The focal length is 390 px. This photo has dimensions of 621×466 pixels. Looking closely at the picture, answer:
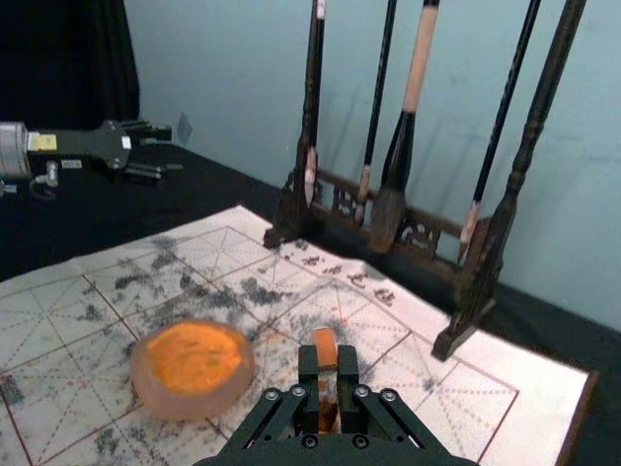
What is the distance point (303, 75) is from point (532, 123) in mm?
391

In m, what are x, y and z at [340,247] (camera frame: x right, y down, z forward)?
(0.039, 0.019, 0.515)

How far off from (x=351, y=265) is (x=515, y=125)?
237mm

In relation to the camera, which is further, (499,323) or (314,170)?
(314,170)

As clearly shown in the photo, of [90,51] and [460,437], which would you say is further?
[90,51]

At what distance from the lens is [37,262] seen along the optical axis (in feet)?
1.43

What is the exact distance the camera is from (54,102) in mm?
891

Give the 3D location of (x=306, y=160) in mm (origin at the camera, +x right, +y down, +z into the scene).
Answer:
(-5, -88, 471)

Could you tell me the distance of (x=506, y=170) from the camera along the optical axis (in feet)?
1.43

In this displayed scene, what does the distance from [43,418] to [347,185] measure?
0.34 meters

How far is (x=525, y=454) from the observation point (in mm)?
270

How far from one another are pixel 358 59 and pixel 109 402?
0.48 metres

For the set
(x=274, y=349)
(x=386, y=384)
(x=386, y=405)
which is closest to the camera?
(x=386, y=405)

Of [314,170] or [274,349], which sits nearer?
[274,349]

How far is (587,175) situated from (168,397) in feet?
1.41

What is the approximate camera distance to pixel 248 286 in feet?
1.41

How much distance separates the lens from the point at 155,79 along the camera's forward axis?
89.2cm

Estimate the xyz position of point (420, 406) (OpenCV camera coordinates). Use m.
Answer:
(0.084, 0.134, 0.299)

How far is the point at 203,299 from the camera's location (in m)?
0.40

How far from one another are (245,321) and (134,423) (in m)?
0.13

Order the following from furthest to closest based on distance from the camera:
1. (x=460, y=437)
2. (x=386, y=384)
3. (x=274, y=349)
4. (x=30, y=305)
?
(x=30, y=305)
(x=274, y=349)
(x=386, y=384)
(x=460, y=437)

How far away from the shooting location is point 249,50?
658 millimetres

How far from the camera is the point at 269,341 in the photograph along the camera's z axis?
1.159 feet
